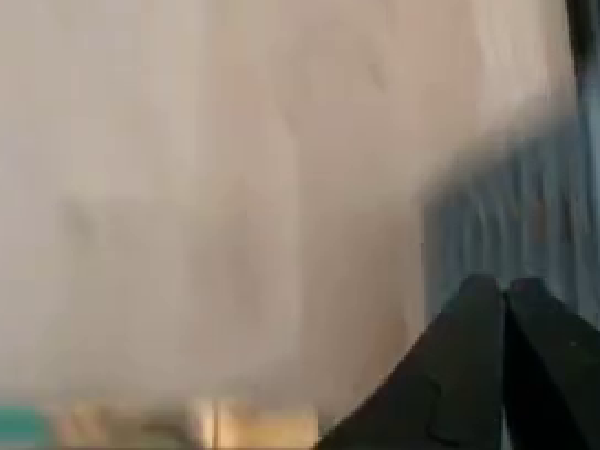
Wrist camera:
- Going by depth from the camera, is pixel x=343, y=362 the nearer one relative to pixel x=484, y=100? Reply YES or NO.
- YES
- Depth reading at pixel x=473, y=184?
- 299 mm
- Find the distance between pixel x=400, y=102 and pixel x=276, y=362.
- 140 mm
